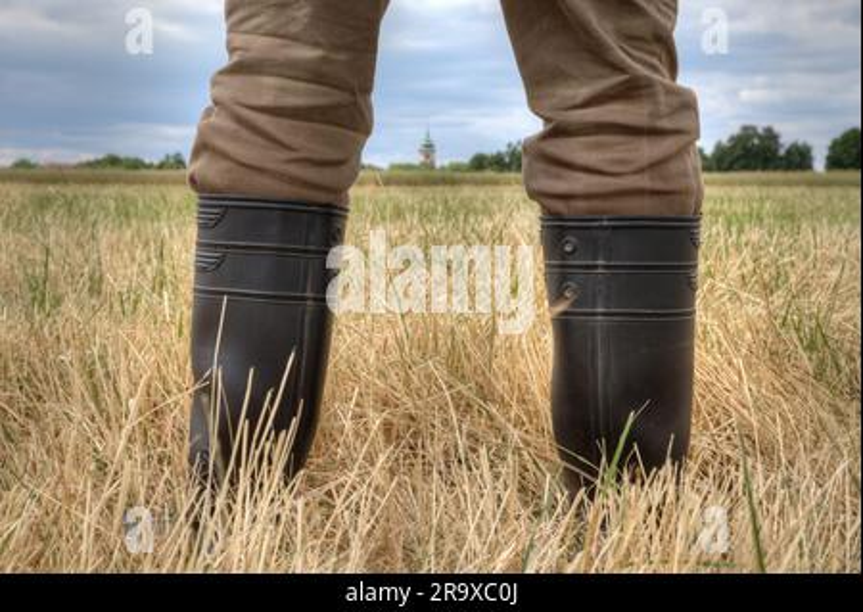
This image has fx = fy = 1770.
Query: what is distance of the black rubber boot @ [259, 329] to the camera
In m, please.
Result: around 1.869 m
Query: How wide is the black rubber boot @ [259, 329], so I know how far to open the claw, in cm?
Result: around 14.6 cm
